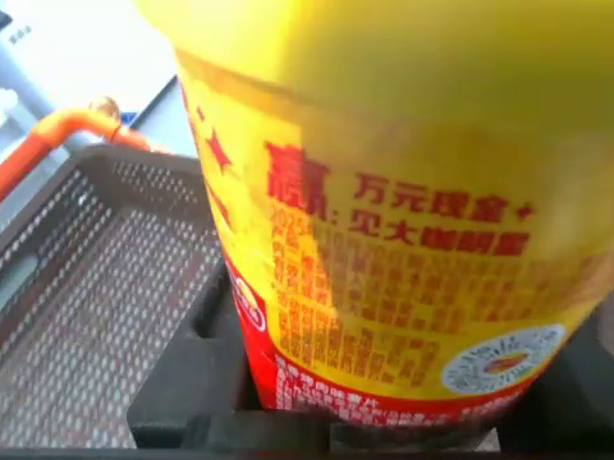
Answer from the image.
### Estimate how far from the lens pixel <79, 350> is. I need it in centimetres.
Roughly 41.4 cm

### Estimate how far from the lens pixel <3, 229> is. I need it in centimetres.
Roughly 41.5 cm

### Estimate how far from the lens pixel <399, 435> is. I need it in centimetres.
Roughly 8.0 cm

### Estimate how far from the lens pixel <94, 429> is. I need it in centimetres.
Roughly 37.3 cm

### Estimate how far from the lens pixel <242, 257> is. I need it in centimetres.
Roughly 6.8 cm

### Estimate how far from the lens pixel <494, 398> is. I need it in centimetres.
Roughly 7.6 cm

